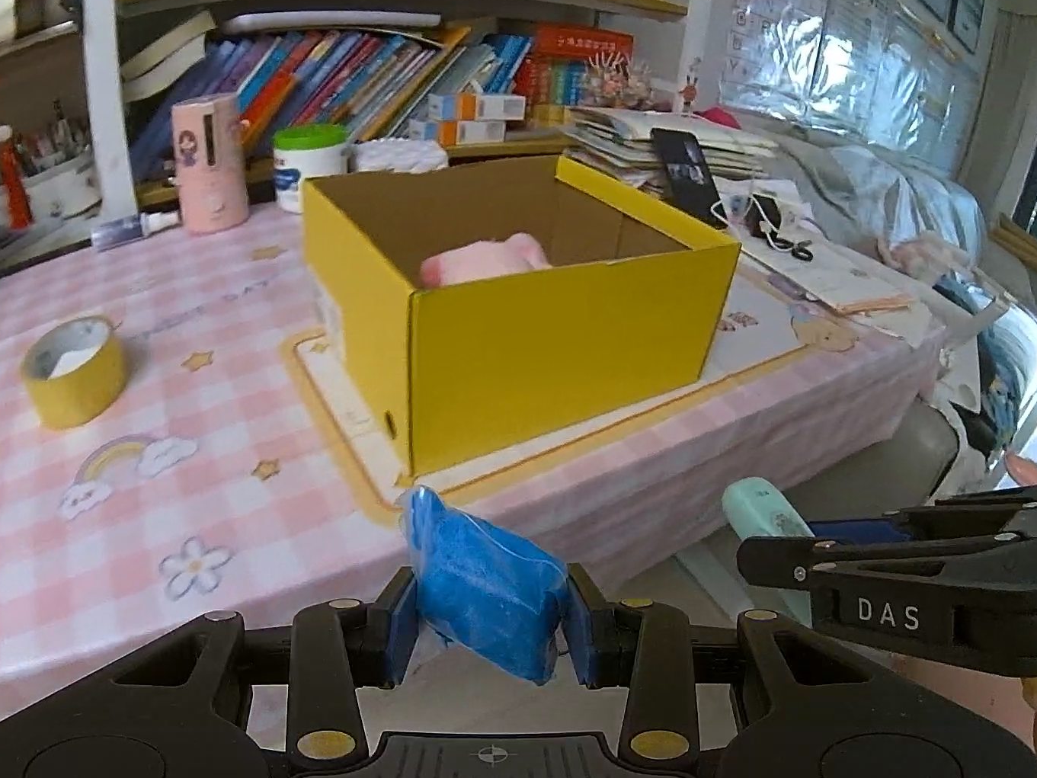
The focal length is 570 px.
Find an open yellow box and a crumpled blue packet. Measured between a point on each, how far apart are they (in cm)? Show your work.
Open yellow box: at (532, 342), depth: about 30.4 cm
Crumpled blue packet: at (484, 592), depth: about 12.9 cm
Difference in the image plane: about 9.1 cm
Depth difference = 30.4 - 12.9 = 17.5 cm
Total distance = sqrt(difference in the image plane^2 + depth difference^2) = sqrt(9.1^2 + 17.5^2) = 19.7 cm
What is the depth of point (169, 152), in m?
0.614
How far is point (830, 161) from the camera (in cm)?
130.6
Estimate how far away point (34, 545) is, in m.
0.253
